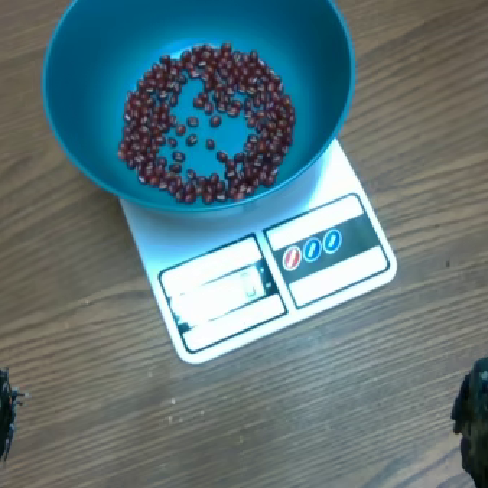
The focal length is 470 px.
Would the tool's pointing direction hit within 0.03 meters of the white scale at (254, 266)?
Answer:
no
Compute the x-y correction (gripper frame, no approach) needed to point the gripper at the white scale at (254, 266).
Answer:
0.009 meters to the right / 0.082 meters down
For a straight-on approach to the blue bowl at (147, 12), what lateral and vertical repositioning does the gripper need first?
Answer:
0.059 meters to the left / 0.066 meters up
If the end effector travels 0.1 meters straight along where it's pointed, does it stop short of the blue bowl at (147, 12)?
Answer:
yes
